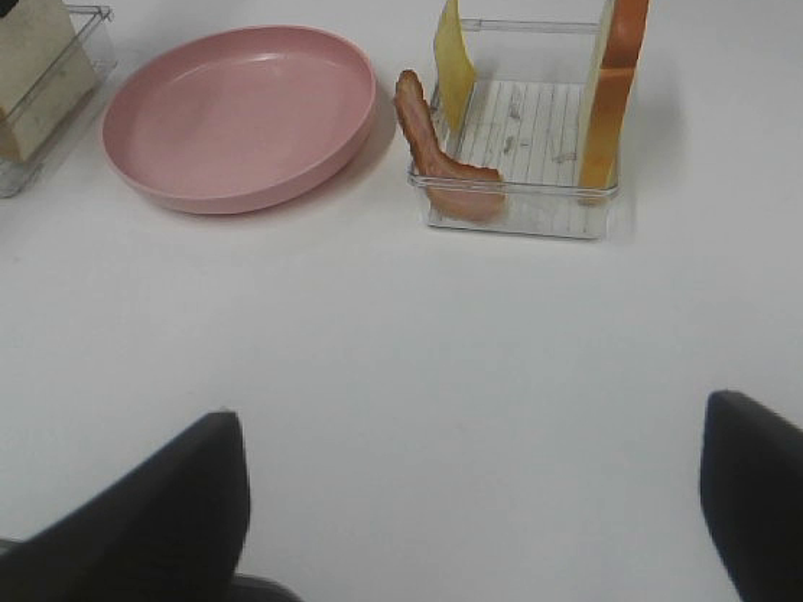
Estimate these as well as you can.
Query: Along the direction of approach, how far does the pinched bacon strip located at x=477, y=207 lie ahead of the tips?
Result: About 34.7 centimeters.
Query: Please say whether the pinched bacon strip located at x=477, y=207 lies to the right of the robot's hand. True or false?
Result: True.
